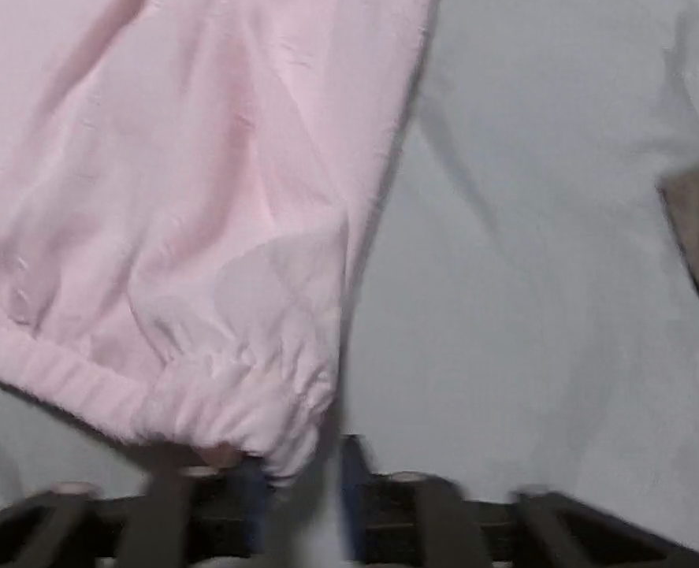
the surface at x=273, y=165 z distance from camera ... 193 mm
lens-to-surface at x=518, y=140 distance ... 239 mm
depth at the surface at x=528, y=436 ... 199 mm
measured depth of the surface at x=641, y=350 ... 205 mm
